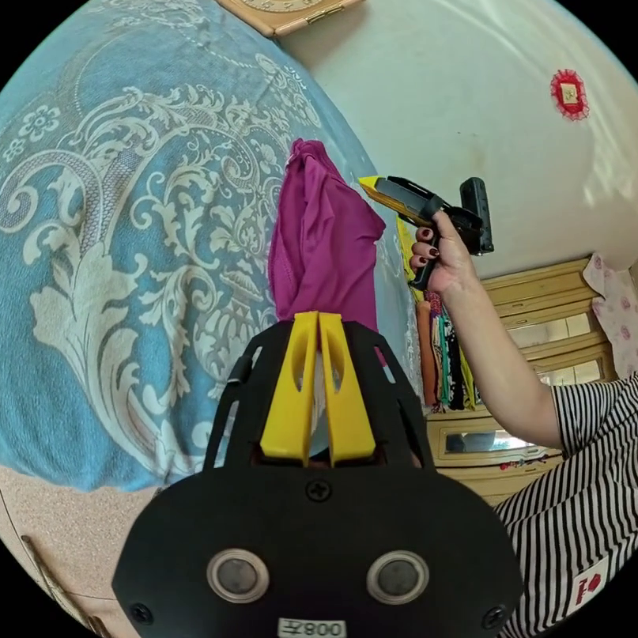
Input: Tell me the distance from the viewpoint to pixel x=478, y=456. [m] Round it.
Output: around 1.51 m
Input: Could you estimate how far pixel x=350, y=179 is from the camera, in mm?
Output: around 616 mm
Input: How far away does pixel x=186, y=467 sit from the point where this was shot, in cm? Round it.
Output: around 12 cm
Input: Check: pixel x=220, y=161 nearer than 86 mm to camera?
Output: no
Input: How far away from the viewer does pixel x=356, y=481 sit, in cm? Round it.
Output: around 5 cm
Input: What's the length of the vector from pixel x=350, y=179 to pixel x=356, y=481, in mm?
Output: around 749 mm
